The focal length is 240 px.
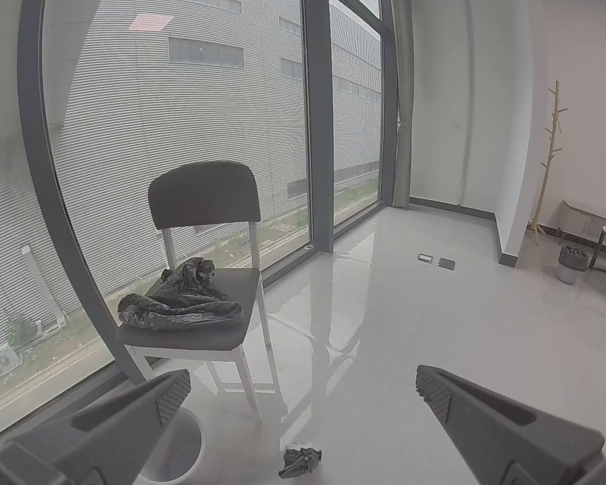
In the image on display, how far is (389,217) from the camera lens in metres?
2.610

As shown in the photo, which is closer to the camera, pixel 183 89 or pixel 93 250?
pixel 93 250

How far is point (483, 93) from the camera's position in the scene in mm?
2071

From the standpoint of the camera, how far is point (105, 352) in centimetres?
80.0

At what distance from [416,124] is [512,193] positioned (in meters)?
1.472

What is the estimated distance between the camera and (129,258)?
2.810 ft

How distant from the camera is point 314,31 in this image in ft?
4.171

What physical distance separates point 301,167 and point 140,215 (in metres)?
1.082

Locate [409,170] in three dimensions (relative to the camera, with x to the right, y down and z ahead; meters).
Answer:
(1.290, -0.876, 2.729)

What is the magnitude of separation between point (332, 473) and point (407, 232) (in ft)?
6.755

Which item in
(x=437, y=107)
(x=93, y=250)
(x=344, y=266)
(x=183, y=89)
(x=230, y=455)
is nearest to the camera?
(x=230, y=455)

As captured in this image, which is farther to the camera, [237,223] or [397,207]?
[397,207]

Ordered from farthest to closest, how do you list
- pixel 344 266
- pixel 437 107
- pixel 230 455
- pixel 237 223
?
pixel 437 107
pixel 344 266
pixel 237 223
pixel 230 455

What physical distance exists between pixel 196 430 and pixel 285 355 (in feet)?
1.709

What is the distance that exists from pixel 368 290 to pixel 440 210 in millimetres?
2075

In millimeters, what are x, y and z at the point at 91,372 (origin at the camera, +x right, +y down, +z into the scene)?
(-917, 551, 742)

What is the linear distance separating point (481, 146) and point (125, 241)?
3334 mm

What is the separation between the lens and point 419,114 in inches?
101.46

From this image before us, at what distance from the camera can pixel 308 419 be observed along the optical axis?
2.378 ft

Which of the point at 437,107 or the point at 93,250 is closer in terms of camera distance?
the point at 93,250

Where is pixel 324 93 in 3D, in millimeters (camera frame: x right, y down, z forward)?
(137, -962, 1423)

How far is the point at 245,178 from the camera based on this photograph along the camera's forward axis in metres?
0.732

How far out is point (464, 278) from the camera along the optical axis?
1.465 metres
